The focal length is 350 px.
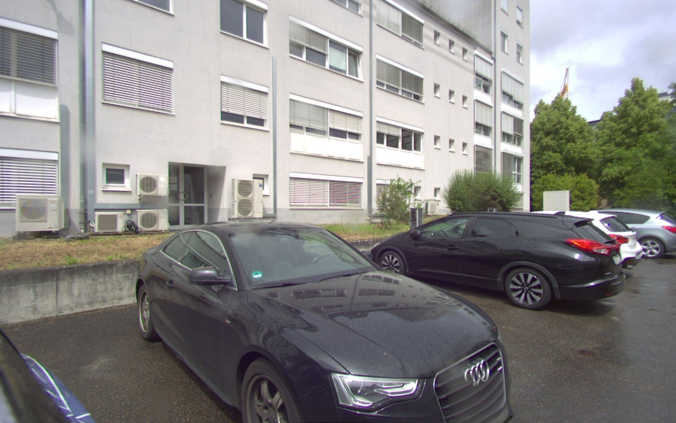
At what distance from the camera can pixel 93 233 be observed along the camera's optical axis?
366 inches

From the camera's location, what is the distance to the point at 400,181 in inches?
739

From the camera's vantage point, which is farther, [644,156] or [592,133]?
[592,133]

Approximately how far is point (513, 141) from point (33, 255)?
30.8m

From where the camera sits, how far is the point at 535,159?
37410 mm

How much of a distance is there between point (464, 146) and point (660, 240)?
14318 millimetres

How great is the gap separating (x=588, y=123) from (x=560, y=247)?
41.2 m

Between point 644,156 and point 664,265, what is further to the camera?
point 644,156

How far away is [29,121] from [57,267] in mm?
6124

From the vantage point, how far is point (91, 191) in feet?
31.2

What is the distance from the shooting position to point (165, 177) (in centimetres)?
1039

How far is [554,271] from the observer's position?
509 cm

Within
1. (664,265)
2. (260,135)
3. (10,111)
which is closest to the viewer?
(10,111)

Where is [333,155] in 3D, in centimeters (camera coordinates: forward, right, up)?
(1576, 2, 236)

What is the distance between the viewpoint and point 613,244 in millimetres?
4874

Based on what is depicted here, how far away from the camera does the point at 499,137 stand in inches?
1060

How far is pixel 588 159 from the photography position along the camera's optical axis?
38148 millimetres

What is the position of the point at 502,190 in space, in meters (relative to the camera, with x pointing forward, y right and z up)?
(15.75, 7.60, 0.85)

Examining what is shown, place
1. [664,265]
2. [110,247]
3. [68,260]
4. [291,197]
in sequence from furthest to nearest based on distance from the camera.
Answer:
[291,197] > [664,265] > [110,247] > [68,260]

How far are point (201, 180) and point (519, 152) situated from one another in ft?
87.4

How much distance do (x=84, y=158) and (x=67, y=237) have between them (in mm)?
2053

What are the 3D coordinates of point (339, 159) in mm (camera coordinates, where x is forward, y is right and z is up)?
(15790, 303, 2223)

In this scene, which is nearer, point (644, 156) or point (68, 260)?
point (68, 260)
